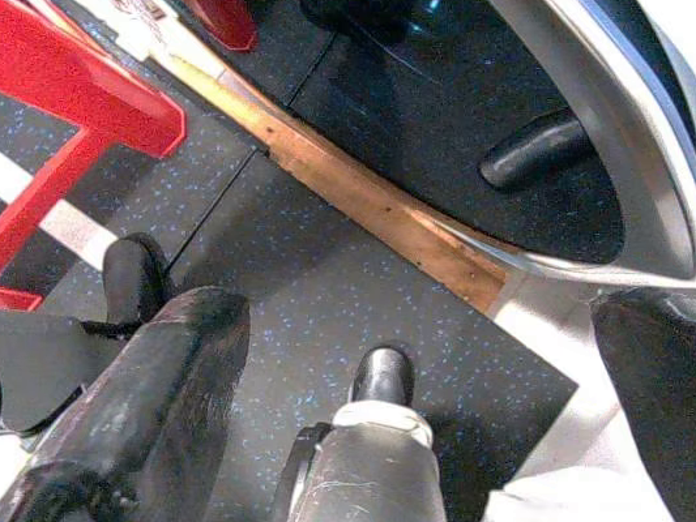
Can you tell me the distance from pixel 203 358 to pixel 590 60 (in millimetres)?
135

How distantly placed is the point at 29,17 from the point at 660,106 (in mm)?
420

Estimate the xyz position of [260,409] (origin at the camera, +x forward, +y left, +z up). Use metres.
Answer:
(0.637, 0.106, -0.179)

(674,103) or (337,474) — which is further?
(337,474)

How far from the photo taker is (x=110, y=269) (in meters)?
0.620

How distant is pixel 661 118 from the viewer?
0.520ft

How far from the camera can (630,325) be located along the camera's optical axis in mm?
88

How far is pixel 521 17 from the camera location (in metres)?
0.145

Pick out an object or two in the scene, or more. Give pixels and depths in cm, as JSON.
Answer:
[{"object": "dark speckled floor", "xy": [324, 299], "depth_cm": 63.3}]

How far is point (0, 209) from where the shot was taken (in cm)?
66.0

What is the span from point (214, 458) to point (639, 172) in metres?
0.175

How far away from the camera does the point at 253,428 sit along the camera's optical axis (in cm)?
63.8

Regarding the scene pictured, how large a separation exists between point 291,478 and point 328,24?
0.491 metres

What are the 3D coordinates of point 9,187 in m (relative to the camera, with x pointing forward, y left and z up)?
(0.660, 0.424, 0.092)

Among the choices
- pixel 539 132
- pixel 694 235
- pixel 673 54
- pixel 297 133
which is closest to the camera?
pixel 673 54

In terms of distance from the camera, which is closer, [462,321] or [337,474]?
[337,474]

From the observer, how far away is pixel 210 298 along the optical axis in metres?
0.087

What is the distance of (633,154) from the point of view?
17.8cm
